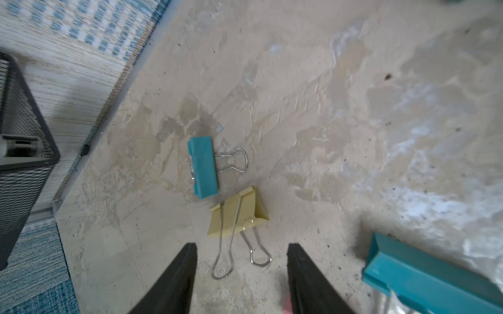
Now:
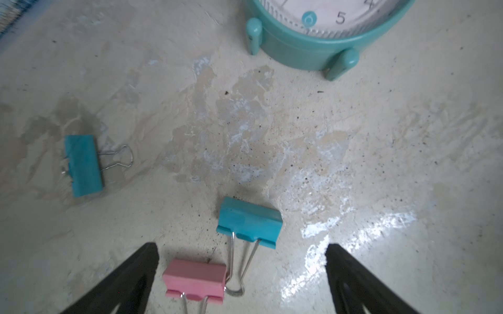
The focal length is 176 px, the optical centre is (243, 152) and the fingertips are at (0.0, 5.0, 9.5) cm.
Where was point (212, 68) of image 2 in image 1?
[365, 41]
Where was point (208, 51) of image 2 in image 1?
[358, 17]
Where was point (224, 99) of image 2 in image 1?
[382, 87]
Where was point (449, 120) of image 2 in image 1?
out of view
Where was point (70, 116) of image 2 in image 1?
[191, 116]
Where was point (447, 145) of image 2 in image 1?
out of view
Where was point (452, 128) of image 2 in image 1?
out of view
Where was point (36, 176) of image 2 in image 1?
[166, 170]
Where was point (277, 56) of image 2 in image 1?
out of view
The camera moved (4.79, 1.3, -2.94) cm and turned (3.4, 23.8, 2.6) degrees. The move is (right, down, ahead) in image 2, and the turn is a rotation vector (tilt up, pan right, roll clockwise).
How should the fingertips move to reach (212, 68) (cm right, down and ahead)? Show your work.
In image 1: (365, 41)
Lens distortion: small
Corrected for the turn = (365, 41) rotated by (-3.4, -23.8, -2.6) degrees = (271, 68)
Parallax in x = 271 - 212 = 59 px
Pixels from centre = 271 - 243 = 28 px
Depth = (focal length * move right - pixels from centre * move ahead) / parallax = (176 * 4.79 - 28 * (-2.94)) / 59 = (843.04 - (-82.32)) / 59 = 925.36 / 59 = 15.7 cm
Right of the camera ~ -2.7 cm
Down from the camera ~ -7.0 cm
From the fingertips = (right, down, depth) - fingertips = (-2.7, -7.0, 15.7) - (0.0, 5.0, 9.5) = (-2.7, -12.0, 6.2) cm
If I closed now, would that point be between the fingertips? no
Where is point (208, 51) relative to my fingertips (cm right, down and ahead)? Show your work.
In image 1: (358, 17)
Lens distortion: small
Corrected for the turn = (358, 17) rotated by (-3.4, -23.8, -2.6) degrees = (265, 48)
Parallax in x = 265 - 208 = 57 px
Pixels from centre = 265 - 243 = 22 px
Depth = (focal length * move right - pixels from centre * move ahead) / parallax = (176 * 4.79 - 22 * (-2.94)) / 57 = (843.04 - (-64.68)) / 57 = 907.72 / 57 = 15.9 cm
Right of the camera ~ -3.2 cm
Down from the camera ~ -8.5 cm
From the fingertips = (right, down, depth) - fingertips = (-3.2, -8.5, 15.9) - (0.0, 5.0, 9.5) = (-3.2, -13.5, 6.4) cm
If I closed now, would that point be between the fingertips? no
